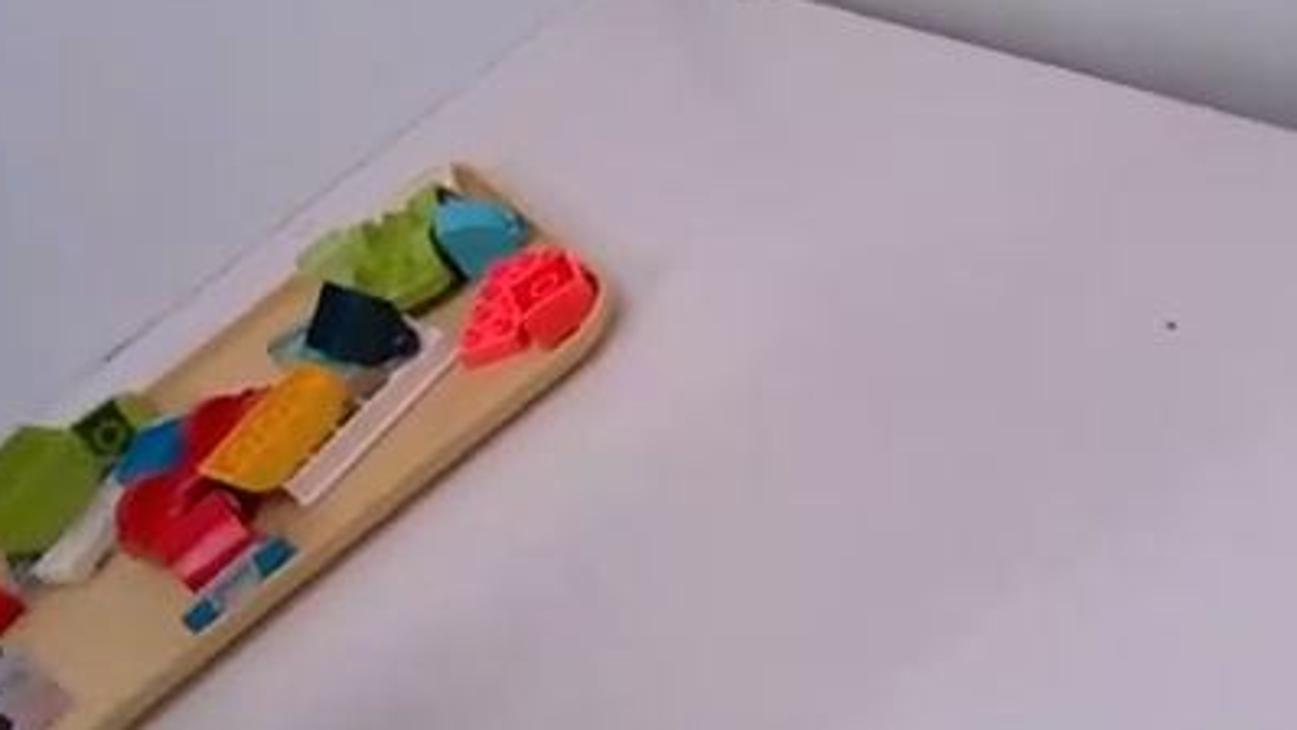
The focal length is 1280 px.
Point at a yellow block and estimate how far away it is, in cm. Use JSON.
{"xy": [285, 428], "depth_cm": 54.6}
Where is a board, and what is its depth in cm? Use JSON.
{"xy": [112, 640], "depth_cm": 54.8}
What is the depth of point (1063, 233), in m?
0.453
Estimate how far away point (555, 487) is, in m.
0.484
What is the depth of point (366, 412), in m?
0.564
